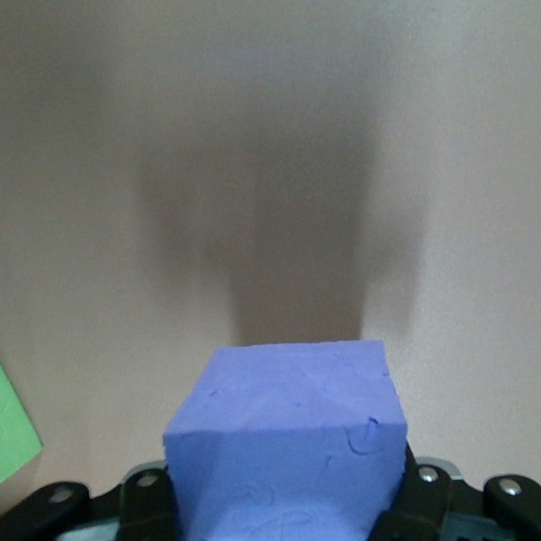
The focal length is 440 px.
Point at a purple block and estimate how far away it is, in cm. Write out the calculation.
Location: (284, 442)
Opposite edges: (163, 441), (405, 441)
Size in pixels = 405 - 163 = 242 px
True size ≈ 5.7 cm
Depth = focal length · true size / size in pixels = 440 · 5.7 / 242 = 10.4 cm
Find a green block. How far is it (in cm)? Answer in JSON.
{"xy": [1, 438], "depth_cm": 21.7}
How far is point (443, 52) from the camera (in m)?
0.214
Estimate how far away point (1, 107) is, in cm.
21.8
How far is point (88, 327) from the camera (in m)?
0.230
